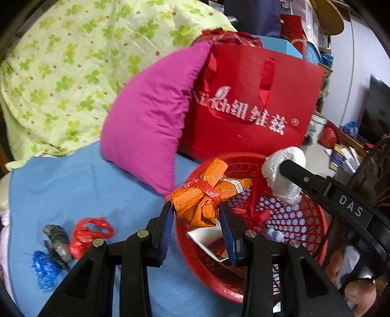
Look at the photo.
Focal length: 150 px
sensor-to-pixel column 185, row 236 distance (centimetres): 15
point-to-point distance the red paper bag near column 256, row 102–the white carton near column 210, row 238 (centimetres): 26
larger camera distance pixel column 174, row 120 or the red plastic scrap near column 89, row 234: pixel column 174, row 120
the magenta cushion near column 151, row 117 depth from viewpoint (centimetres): 30
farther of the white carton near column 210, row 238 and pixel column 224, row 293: white carton near column 210, row 238
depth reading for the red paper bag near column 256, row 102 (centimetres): 27
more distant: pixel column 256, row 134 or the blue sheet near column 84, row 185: blue sheet near column 84, row 185
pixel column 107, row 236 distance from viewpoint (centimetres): 25
